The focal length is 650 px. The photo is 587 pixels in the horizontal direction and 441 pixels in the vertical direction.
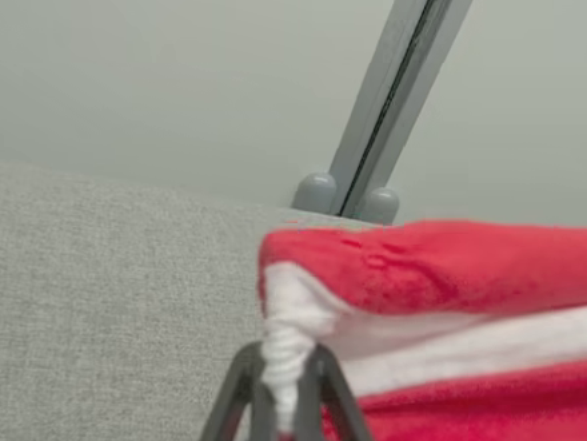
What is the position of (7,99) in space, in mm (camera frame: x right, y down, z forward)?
(-254, -106, 602)

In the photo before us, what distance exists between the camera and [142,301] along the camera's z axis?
0.23 metres

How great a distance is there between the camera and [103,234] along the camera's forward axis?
27.0 cm

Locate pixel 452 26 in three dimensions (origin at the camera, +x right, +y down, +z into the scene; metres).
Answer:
(0.146, -0.176, 0.628)

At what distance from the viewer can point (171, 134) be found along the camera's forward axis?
0.64m

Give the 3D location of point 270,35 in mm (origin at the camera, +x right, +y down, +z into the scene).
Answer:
(-21, -162, 610)

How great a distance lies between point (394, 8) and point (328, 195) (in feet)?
0.63

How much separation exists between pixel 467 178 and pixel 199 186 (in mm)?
286

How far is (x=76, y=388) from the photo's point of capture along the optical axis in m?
0.18

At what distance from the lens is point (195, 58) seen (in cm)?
61.0

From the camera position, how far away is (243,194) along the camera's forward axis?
2.260 feet

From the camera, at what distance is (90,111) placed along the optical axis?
0.62 m

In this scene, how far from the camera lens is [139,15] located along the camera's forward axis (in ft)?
1.91

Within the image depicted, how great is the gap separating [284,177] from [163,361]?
1.621 ft

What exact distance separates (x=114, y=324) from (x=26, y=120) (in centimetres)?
45.7

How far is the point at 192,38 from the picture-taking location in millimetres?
600
